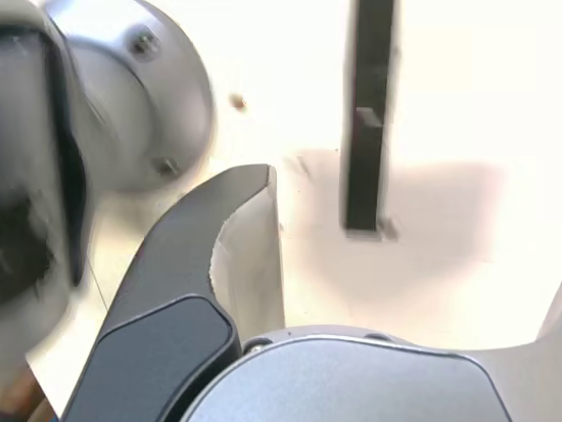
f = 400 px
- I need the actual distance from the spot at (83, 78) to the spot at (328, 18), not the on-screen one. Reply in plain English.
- My estimate is 0.102 metres.
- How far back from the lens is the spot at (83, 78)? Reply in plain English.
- Roughly 0.154 metres from the viewpoint.
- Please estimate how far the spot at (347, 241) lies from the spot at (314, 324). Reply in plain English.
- 0.073 metres or so.
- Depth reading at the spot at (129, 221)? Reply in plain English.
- Roughly 0.246 metres from the viewpoint.
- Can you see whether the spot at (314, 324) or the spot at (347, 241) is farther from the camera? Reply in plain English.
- That's the spot at (314, 324).
